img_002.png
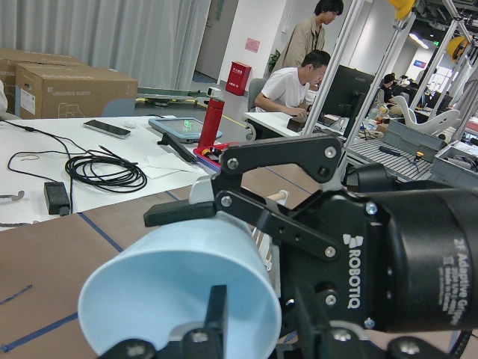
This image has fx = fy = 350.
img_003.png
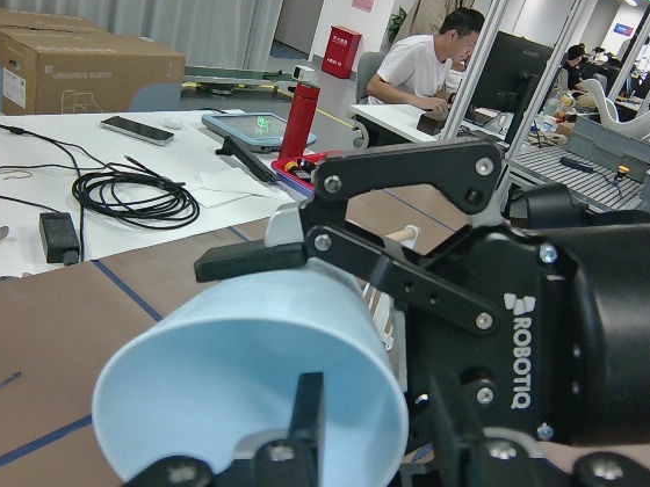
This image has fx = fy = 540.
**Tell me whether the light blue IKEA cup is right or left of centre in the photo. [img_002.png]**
left

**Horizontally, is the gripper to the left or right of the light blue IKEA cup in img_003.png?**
right

